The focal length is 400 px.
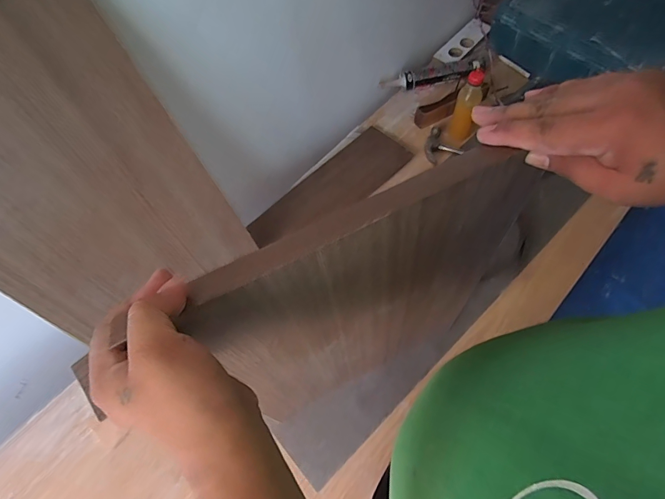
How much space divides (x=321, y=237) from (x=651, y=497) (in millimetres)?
200

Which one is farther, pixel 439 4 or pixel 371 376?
pixel 439 4

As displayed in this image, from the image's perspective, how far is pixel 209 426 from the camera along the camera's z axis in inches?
8.40

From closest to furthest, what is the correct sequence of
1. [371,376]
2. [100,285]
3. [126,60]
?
[126,60] < [100,285] < [371,376]

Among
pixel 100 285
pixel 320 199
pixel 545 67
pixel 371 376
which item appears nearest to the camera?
pixel 100 285

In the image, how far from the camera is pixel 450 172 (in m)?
0.286

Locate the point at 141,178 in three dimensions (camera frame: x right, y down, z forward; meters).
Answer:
(-0.297, -0.110, 0.629)

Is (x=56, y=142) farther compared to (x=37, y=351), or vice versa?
(x=37, y=351)

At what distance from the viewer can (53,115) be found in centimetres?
52.5

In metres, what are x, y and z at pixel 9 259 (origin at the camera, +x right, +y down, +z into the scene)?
(-0.450, 0.014, 0.563)

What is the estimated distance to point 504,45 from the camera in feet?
3.597

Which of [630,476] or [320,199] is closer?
[630,476]

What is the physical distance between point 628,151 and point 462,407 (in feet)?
0.676

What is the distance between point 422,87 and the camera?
1.045 m

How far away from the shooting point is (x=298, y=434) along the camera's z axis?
701 millimetres

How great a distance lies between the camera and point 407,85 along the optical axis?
1.042 m

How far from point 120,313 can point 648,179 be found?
339 millimetres

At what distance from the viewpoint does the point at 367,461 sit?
0.702 meters

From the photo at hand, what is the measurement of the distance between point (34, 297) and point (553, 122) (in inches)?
27.70

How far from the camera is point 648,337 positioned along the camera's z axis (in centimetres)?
22.2

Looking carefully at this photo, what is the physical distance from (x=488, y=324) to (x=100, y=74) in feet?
2.514

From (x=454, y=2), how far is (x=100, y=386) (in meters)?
1.181

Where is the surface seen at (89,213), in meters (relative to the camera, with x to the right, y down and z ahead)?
(-0.364, -0.054, 0.604)
